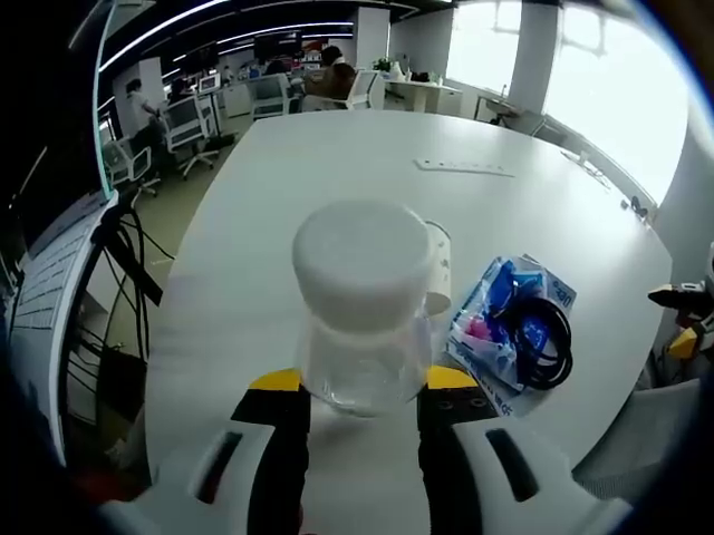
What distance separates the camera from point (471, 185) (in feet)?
1.397

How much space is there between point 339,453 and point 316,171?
0.442 m

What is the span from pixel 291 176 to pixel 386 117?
548 millimetres

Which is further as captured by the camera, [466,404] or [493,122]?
[493,122]

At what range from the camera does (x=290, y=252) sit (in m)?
0.281

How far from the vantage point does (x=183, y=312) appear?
8.36 inches

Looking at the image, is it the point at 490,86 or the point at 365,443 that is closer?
the point at 365,443

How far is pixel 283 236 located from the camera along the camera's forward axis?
0.300 meters

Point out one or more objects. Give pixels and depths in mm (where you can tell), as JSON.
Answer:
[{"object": "black cable coil", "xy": [547, 346]}, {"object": "blue packet", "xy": [502, 323], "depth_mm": 194}, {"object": "clear bottle", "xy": [364, 318]}, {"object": "white bench", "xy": [335, 156], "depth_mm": 473}, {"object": "paper cup", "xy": [440, 268], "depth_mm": 204}]

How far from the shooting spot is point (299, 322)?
0.221 meters

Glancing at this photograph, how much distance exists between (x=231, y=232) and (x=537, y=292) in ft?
1.335

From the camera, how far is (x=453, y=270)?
27.5 centimetres

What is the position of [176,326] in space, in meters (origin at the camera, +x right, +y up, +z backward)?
(-0.215, -0.069, -0.200)

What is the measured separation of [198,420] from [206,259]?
0.207 metres

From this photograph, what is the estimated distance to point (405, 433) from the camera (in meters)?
0.156

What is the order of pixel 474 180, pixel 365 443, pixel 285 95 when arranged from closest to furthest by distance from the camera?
pixel 365 443, pixel 474 180, pixel 285 95

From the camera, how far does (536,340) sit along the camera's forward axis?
19.2cm

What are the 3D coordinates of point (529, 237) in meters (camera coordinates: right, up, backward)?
(0.282, 0.047, -0.329)
